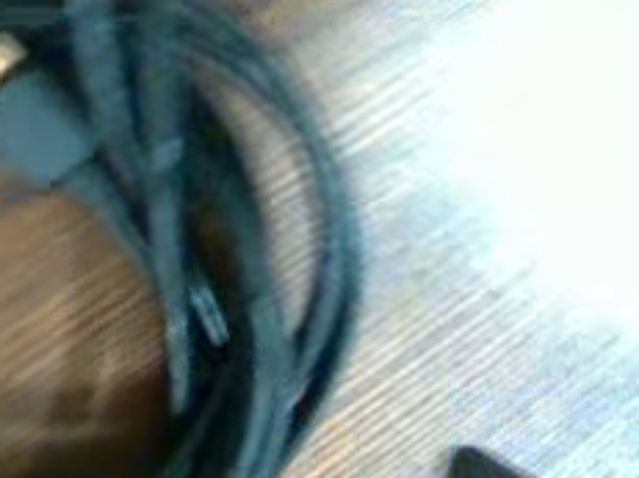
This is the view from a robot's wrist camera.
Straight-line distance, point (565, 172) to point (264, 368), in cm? About 8.1 centimeters.
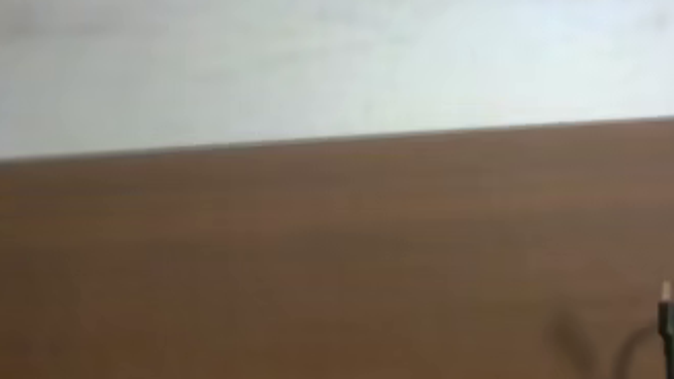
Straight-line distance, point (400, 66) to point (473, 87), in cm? About 7.5 centimeters.
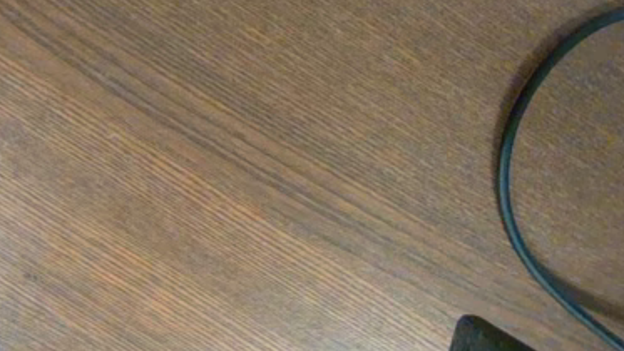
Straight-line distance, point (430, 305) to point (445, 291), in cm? About 1.0 centimeters.
